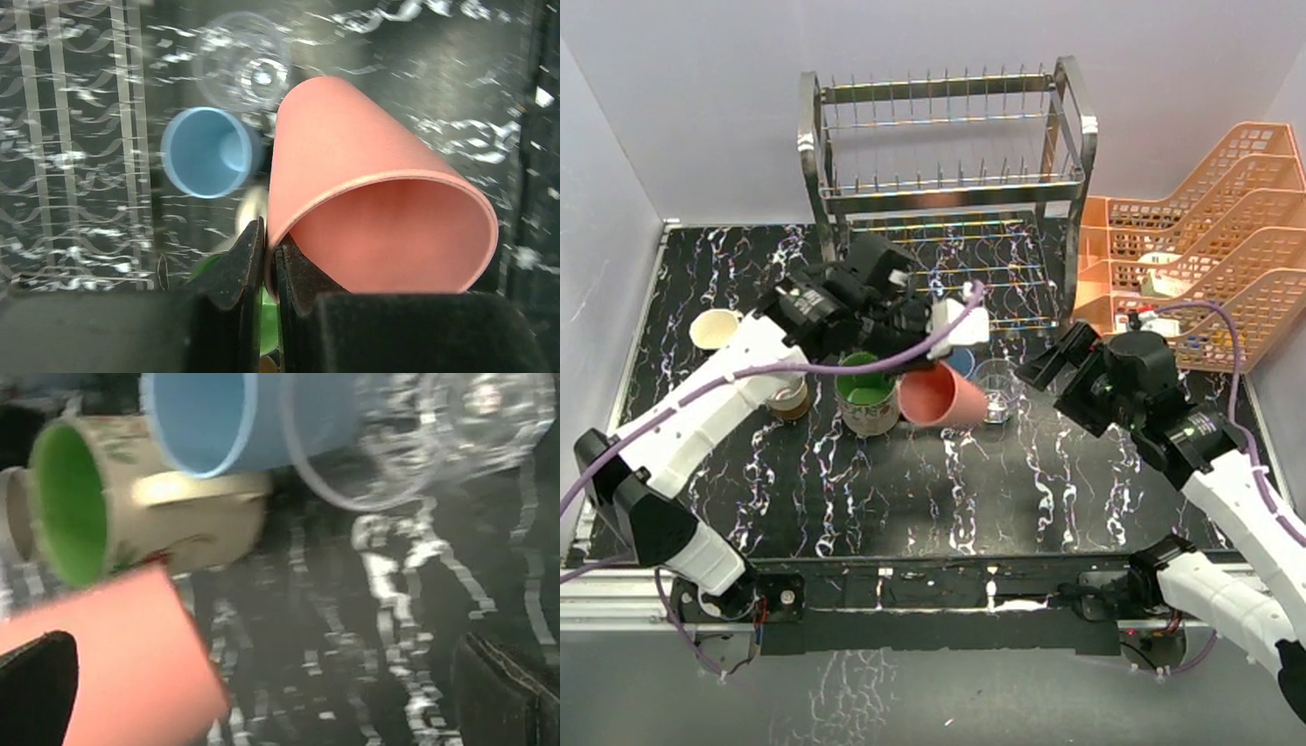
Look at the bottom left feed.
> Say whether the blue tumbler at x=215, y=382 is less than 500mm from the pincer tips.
yes
